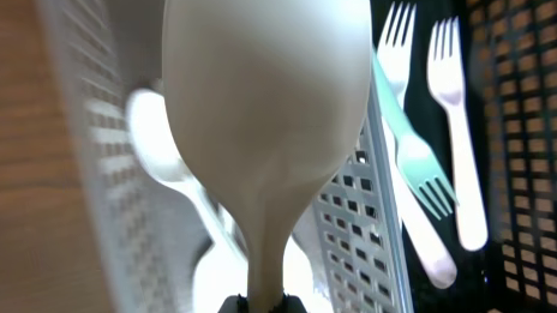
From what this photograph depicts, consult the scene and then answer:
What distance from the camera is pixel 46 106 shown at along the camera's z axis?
0.226 meters

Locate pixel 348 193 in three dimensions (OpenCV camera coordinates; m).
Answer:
(0.037, 0.020, 0.211)

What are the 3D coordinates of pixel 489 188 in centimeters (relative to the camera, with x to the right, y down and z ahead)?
(14.9, 2.3, 28.2)

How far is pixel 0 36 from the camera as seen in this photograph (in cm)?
21.9

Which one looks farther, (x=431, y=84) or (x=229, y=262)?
(x=431, y=84)

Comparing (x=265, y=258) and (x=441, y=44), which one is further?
(x=441, y=44)

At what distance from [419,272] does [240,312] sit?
0.229 metres

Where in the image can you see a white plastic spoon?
(265,95)

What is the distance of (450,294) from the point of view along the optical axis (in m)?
0.285

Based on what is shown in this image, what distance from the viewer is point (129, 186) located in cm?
20.1

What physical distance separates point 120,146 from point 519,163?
24.3cm

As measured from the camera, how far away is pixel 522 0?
233 mm

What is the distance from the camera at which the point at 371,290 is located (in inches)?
8.12

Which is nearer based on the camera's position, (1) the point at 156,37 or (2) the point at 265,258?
(2) the point at 265,258

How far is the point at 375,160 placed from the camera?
178mm

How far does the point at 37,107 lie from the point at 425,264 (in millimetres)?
274

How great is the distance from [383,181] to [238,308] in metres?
0.113

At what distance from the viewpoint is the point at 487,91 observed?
270 mm
